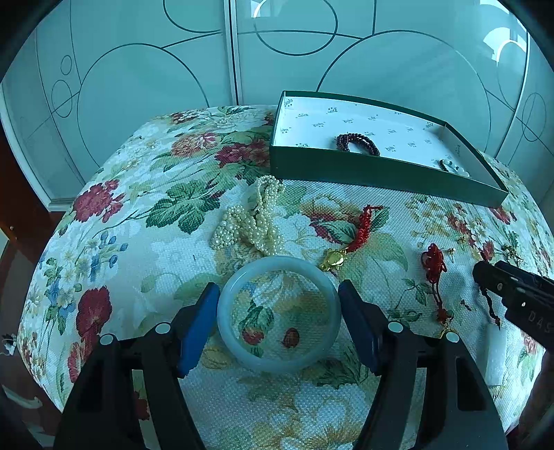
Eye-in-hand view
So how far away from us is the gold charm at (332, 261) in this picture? 0.139 m
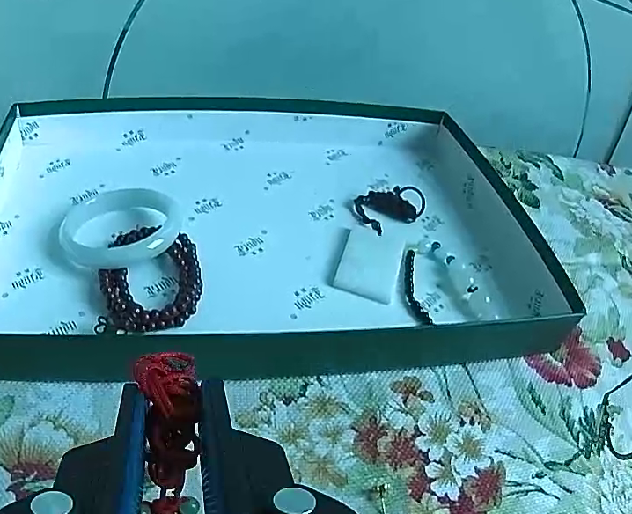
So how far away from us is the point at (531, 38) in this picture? 0.455 m
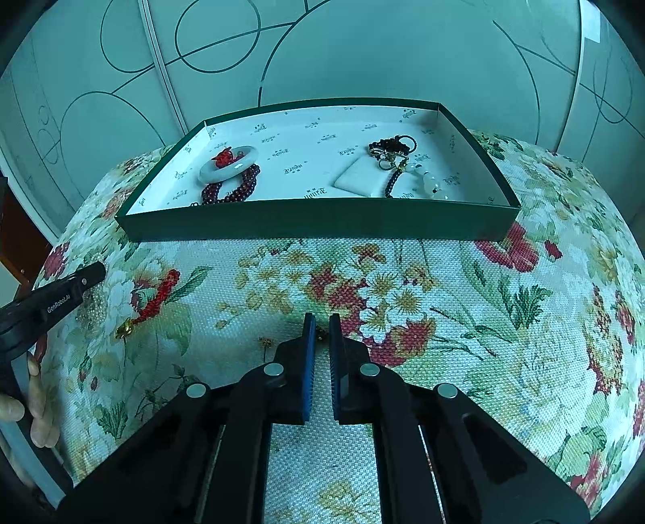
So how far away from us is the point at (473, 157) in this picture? 0.186 m
